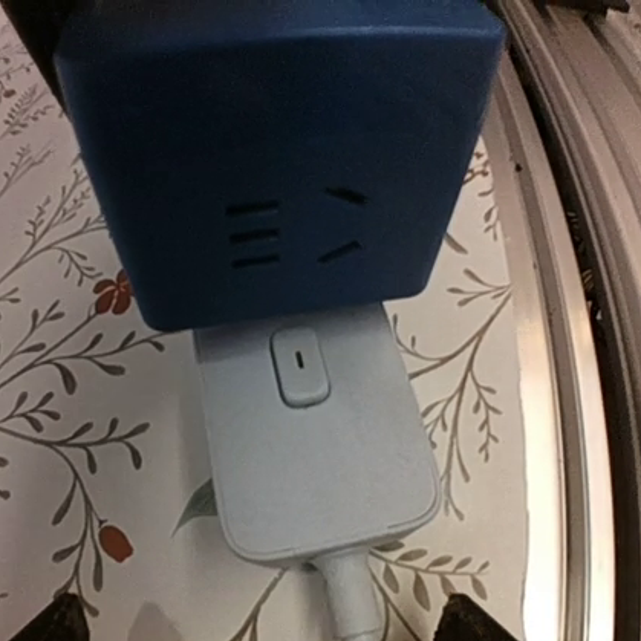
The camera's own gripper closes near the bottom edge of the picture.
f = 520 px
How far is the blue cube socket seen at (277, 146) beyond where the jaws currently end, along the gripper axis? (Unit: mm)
10 millimetres
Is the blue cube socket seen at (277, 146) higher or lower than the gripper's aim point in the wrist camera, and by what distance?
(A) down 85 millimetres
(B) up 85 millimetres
(B) up 85 millimetres
